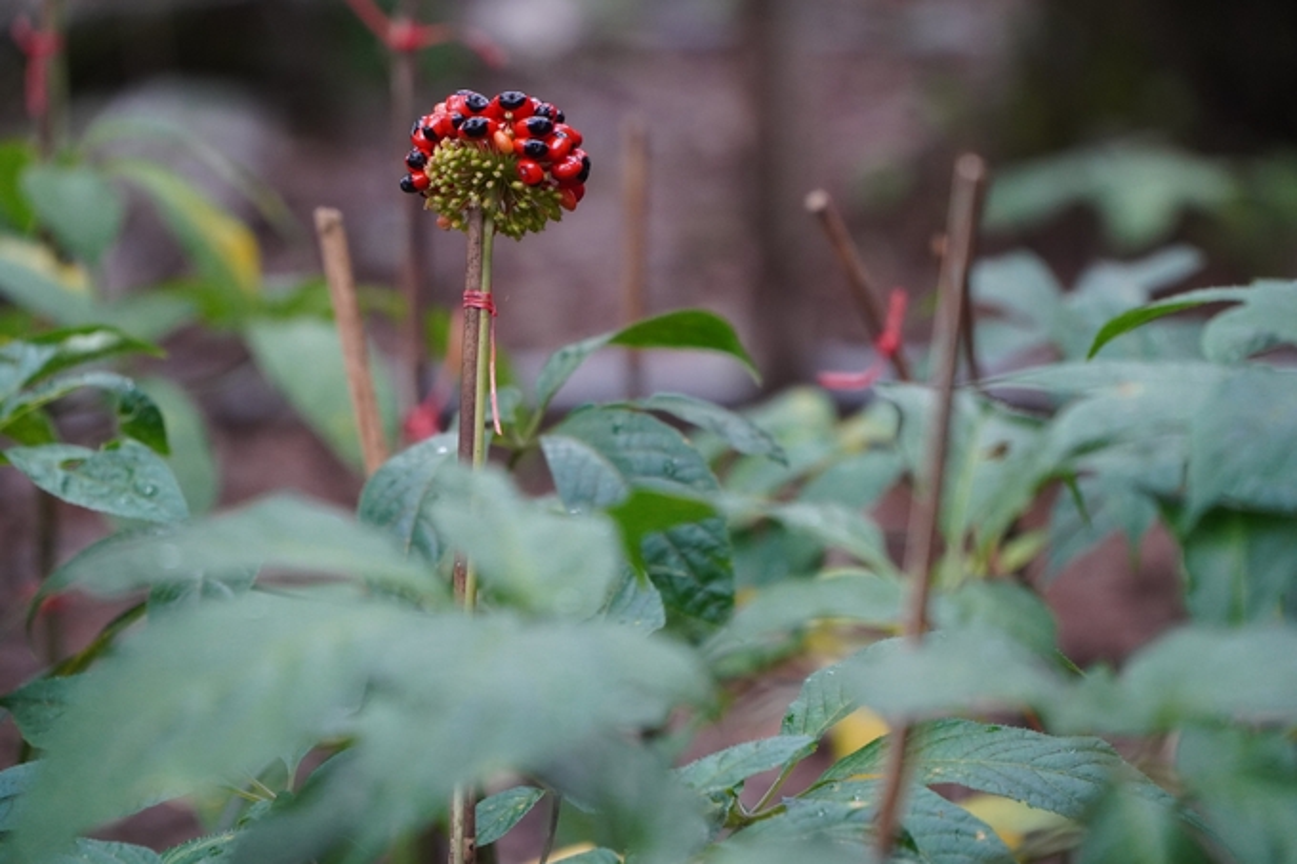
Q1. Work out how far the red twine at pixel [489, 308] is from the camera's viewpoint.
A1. Estimated at 41.3 centimeters.

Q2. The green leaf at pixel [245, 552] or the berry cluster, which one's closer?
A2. The green leaf, by the look of it.

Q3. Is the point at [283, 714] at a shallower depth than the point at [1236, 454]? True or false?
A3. True

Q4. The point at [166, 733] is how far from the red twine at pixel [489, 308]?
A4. Straight line: 15.4 centimeters.

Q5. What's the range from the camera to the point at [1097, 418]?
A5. Its depth is about 47.5 centimeters.

